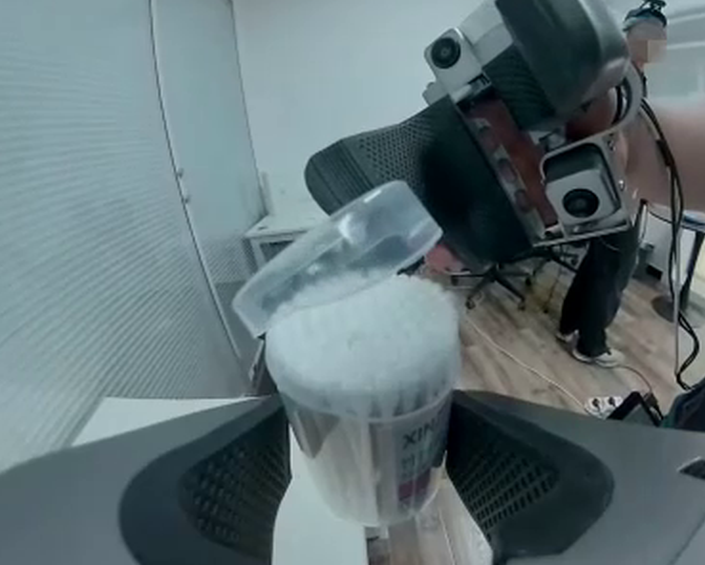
### What's farther from the viewpoint: the surface at x=184, y=310 or the cotton swab container located at x=356, y=380?
surface at x=184, y=310

### Depth reading at the surface at x=572, y=201? In cm, please. Just the number.
12.0

### Depth estimate for the surface at x=232, y=165, please. In cm, please. Just the number.
147.5

### How far back from the lens is the surface at x=314, y=354? In cm, please. Just the number.
6.9

